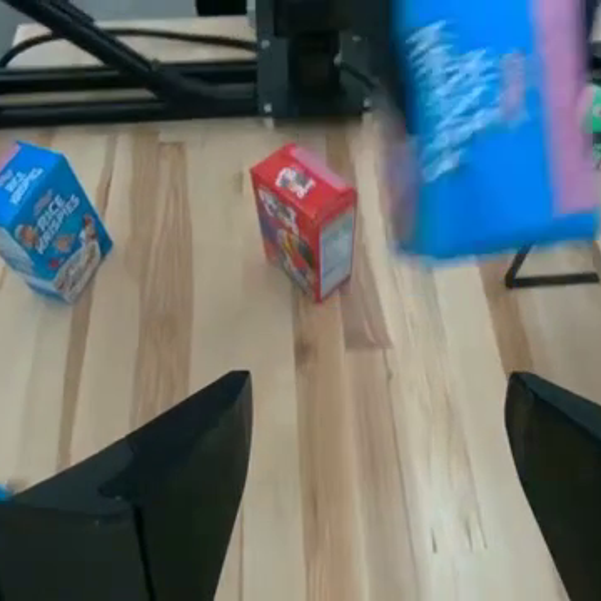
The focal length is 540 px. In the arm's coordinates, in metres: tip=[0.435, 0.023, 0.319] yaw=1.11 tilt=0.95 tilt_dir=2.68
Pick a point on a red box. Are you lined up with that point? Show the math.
Red box: pixel (304, 199)
Spot straight below the gripper: (350, 584)
Gap right in the picture: about -0.032 m
Gap up in the picture: about 0.234 m
Picture right, in the arm's axes = (cos(yaw), sin(yaw)) = (cos(1.11), sin(1.11)) = (0.445, 0.896)
Picture up, in the arm's axes = (-sin(yaw), cos(yaw)) = (-0.896, 0.445)
Move = gap right * picture right + gap up * picture up = -0.032 * (0.445, 0.896) + 0.234 * (-0.896, 0.445) = (-0.224, 0.075) m
Goal = tip + move = (0.435, 0.023) + (-0.224, 0.075) = (0.211, 0.098) m
Distance to move = sqrt((-0.224)^2 + 0.075^2) = 0.236 m
Lined up (within 0.02 m)? 0.236 >= 0.02, so no
